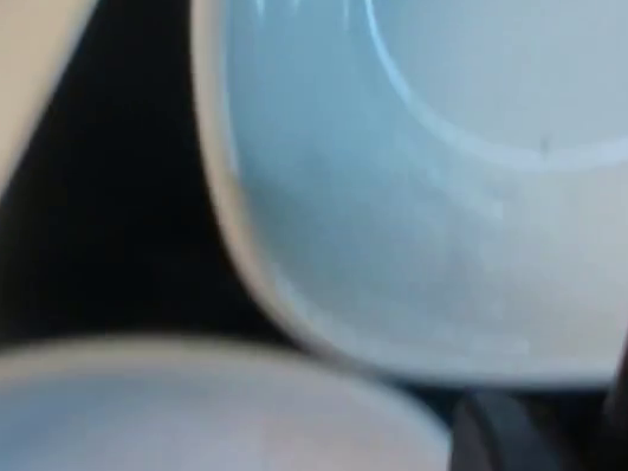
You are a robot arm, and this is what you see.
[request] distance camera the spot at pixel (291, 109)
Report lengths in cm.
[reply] 15.7 cm.
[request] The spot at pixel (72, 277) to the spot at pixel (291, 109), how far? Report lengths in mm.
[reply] 48 mm.
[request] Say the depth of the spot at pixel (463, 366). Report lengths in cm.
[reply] 17.4 cm.
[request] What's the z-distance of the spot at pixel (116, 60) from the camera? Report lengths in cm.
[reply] 16.0 cm.
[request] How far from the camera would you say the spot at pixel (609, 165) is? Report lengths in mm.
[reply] 184 mm.
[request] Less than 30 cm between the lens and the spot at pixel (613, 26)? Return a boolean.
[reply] True
